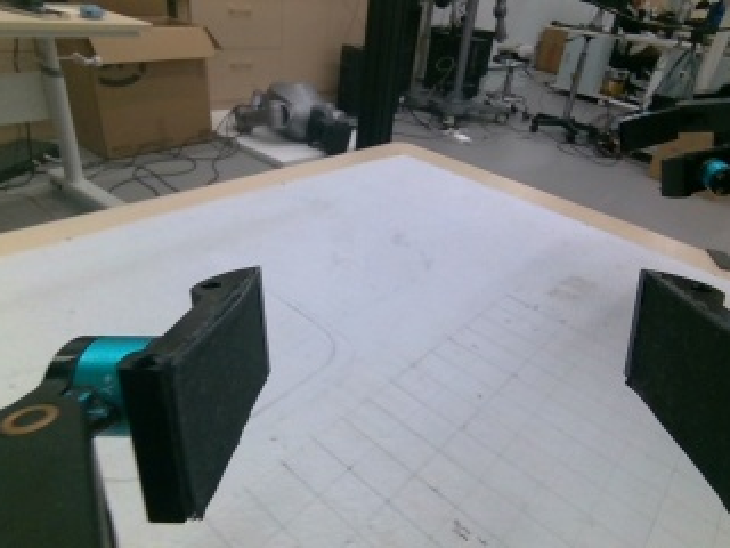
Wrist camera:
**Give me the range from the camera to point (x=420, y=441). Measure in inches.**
9.8 inches

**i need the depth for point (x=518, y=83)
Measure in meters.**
3.797 meters

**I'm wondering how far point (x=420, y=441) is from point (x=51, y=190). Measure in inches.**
79.5 inches

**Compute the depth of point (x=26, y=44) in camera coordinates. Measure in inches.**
67.1 inches

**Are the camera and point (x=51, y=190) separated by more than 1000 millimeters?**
yes

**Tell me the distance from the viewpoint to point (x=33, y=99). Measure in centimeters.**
161.3 centimeters

